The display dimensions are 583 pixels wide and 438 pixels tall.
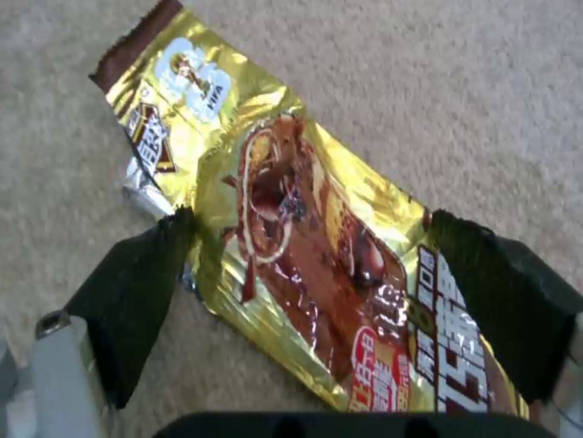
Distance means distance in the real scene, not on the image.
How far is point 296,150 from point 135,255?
0.232 ft

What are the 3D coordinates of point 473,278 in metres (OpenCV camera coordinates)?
(0.062, 0.015, 0.100)

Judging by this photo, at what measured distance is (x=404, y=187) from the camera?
0.507 feet

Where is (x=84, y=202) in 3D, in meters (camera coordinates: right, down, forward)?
(-0.087, -0.005, 0.121)

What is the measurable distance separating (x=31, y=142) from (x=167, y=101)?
5.9 centimetres

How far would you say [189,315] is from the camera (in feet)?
0.378

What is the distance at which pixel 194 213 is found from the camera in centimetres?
11.9

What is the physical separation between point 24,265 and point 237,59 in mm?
106

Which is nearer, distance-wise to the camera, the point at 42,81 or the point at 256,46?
the point at 42,81

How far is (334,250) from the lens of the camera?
0.122 meters

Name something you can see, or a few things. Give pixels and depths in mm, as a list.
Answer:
- gold-brown snack wrapper (291, 232): 118 mm

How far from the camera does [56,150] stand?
12.6 cm

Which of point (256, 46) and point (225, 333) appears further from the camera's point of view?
point (256, 46)

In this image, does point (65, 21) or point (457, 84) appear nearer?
point (65, 21)

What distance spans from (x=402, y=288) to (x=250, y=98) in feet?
0.300

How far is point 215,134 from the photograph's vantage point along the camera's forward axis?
0.418 ft

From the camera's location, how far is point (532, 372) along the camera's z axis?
78 millimetres

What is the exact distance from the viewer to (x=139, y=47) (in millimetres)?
132
